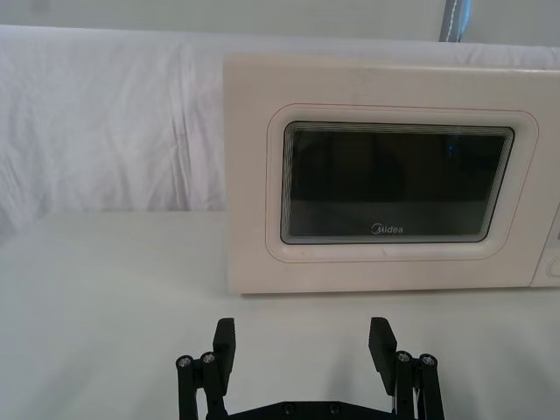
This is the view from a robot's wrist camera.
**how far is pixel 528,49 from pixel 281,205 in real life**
around 65.9 cm

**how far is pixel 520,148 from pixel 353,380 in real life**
around 27.5 cm

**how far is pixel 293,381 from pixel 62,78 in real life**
around 62.2 cm

